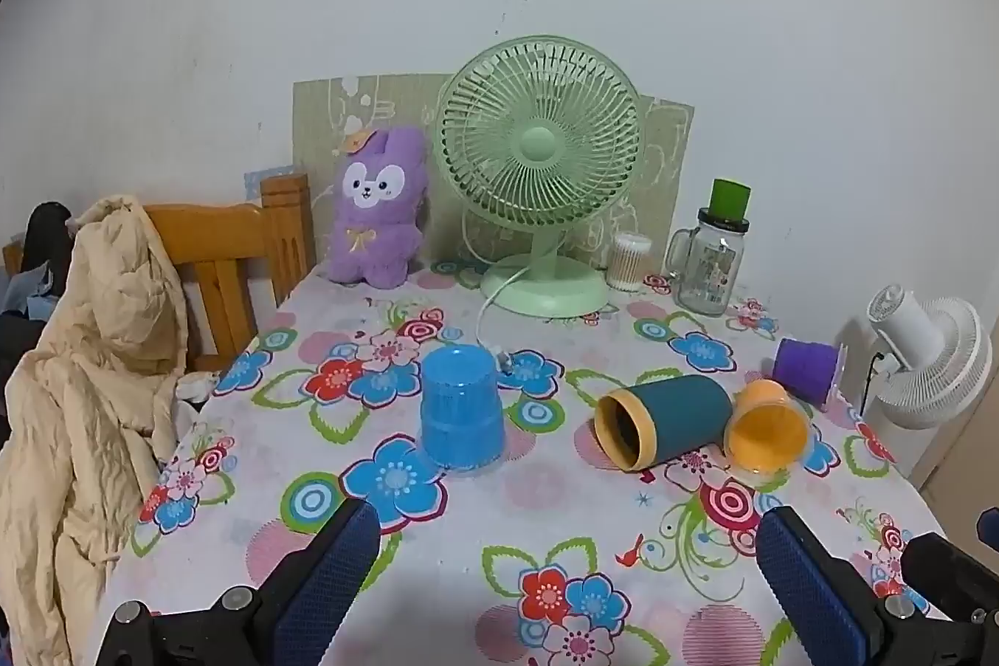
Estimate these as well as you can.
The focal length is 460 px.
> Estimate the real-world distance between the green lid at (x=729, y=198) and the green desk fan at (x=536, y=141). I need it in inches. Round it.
The distance is about 11 in.
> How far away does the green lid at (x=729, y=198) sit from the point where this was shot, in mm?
Estimated at 542 mm.
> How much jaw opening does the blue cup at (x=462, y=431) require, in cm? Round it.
roughly 6 cm
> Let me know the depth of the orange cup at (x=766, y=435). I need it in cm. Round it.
It's 37 cm away.
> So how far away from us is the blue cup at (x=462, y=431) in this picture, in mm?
312 mm.
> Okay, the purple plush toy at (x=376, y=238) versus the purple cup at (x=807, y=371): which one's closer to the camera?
The purple cup is closest.
